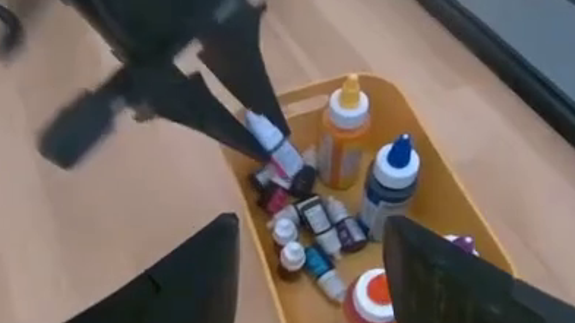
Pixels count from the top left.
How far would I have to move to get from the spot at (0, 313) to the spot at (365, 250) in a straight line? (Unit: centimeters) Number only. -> 28.8
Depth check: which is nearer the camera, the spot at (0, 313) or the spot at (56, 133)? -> spot at (56, 133)
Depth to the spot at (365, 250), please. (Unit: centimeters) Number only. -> 37.6
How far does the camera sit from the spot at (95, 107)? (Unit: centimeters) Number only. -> 21.0
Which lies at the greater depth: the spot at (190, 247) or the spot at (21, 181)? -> spot at (21, 181)
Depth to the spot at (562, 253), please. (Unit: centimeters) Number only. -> 37.5
